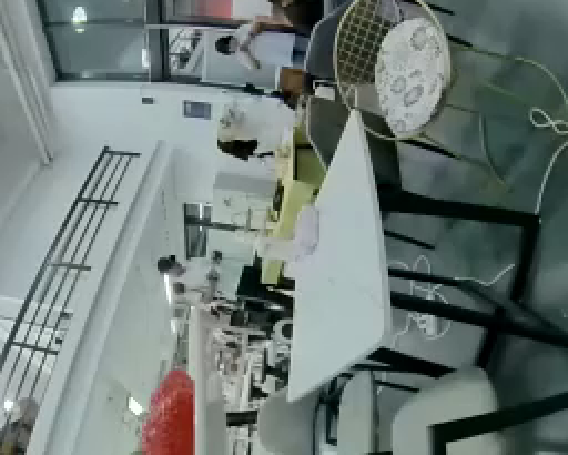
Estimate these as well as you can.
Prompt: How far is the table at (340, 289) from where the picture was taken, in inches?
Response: 35.5

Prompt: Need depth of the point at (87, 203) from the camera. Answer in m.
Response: 5.145

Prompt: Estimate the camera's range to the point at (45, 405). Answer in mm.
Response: 2706

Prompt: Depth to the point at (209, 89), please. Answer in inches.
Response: 219.1

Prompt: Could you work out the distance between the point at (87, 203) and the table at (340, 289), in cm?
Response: 550.7

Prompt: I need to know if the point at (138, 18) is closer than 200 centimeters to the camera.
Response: no

